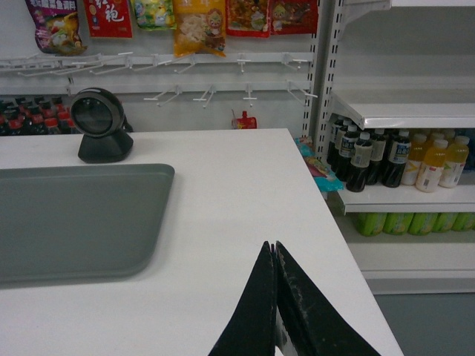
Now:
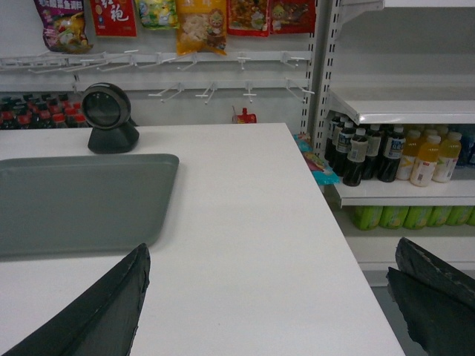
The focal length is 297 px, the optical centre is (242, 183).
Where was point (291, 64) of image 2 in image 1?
[292, 65]
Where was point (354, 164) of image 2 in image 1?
[358, 169]
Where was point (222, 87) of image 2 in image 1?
[221, 90]
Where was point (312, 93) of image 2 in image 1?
[315, 96]
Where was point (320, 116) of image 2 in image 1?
[323, 119]
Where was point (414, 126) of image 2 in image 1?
[420, 130]
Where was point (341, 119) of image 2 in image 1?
[344, 123]
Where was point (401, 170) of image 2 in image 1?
[407, 175]
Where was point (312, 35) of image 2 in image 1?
[314, 35]
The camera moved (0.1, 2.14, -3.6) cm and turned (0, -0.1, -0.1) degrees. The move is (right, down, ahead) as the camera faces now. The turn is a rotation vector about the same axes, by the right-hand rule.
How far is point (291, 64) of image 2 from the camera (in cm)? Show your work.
In image 1: (292, 65)
Lens distortion: small
With the camera's turn undone = (292, 65) rotated by (0, 0.1, 0.1) degrees = (293, 65)
Disparity in x = 293 - 291 = 2 px, too small to triangulate
Depth by eye ≈ 112.1 cm
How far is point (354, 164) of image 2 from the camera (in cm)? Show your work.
In image 1: (358, 169)
Lens distortion: small
With the camera's turn undone = (358, 169) rotated by (0, 0.1, 0.1) degrees = (359, 169)
Disparity in x = 359 - 354 = 5 px, too small to triangulate
Depth by eye ≈ 104.4 cm
